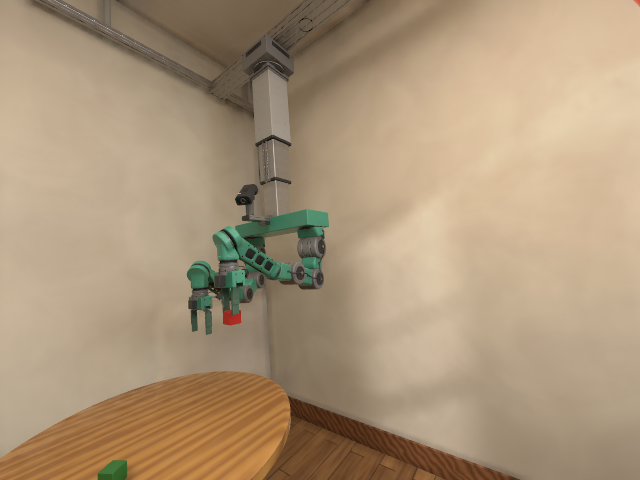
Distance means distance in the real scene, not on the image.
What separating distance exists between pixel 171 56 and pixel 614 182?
2428 mm

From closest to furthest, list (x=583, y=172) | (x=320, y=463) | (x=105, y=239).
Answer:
(x=583, y=172) < (x=105, y=239) < (x=320, y=463)

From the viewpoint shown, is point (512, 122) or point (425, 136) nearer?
point (512, 122)

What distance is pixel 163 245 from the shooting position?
1533 millimetres

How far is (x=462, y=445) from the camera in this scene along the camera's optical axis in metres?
1.240

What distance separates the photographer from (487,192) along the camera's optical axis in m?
1.195

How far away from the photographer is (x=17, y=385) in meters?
1.042

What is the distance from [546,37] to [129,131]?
2.088 m

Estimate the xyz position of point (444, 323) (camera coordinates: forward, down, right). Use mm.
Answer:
(1297, 424, 632)

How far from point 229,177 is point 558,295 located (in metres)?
2.022

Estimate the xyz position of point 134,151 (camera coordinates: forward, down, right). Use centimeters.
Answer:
(146.4, -50.7, -106.3)

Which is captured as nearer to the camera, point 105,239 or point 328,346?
point 105,239

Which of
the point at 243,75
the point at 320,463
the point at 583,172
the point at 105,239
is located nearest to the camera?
the point at 583,172

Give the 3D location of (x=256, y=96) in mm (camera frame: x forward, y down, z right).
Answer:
(1513, -850, -376)

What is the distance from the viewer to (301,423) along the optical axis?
70.32 inches

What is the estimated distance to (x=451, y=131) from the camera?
4.238 feet

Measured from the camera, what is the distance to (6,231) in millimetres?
1062

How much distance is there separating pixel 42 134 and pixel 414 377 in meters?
2.180

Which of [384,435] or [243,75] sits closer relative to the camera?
[384,435]

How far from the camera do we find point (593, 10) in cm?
99.5

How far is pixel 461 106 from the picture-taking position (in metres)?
1.266

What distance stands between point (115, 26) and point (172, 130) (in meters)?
0.585

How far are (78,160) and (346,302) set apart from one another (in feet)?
5.340
